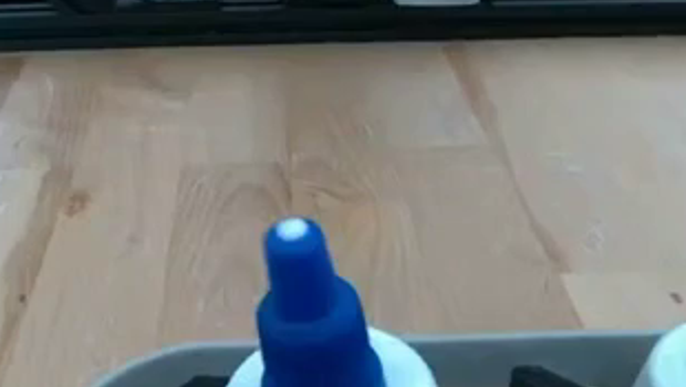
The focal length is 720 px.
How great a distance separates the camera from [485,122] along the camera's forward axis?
1.150 ft

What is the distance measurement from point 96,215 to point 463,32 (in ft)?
0.797

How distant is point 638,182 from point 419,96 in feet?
0.373

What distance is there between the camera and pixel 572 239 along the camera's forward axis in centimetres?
27.8

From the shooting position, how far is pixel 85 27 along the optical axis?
0.400m

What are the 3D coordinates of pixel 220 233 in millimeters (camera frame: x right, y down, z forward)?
(-47, 16, 273)

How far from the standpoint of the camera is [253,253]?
0.865ft

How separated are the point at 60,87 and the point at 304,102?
0.415 feet

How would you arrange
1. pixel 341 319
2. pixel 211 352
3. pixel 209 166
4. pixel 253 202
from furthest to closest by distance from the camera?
pixel 209 166 → pixel 253 202 → pixel 211 352 → pixel 341 319

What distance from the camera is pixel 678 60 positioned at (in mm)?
415

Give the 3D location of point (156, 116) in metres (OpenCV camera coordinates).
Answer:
(-0.090, -0.037, 0.345)

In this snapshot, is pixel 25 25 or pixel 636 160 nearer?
pixel 636 160

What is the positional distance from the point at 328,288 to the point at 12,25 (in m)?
0.381

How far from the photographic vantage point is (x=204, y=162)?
1.029 ft

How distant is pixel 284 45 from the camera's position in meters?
0.416

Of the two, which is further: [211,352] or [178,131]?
[178,131]

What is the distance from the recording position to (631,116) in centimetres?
36.1

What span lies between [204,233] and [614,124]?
204mm

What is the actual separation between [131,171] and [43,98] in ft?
0.289

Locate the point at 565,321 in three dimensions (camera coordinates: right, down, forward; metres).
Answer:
(0.074, 0.043, 0.241)

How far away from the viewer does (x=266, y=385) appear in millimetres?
81

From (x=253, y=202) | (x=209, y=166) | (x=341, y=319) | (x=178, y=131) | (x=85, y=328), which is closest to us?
(x=341, y=319)

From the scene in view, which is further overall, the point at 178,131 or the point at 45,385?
the point at 178,131
